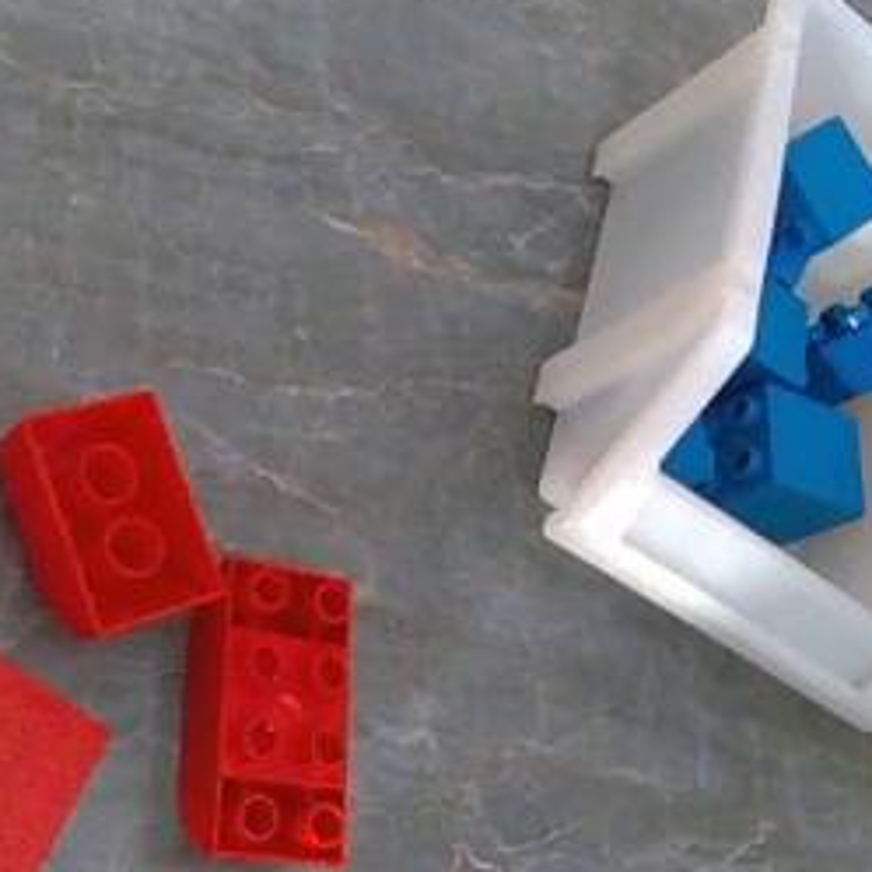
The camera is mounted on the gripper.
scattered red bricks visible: YES
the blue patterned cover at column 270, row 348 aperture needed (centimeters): no blue patterned cover in view
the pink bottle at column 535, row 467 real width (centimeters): not in view
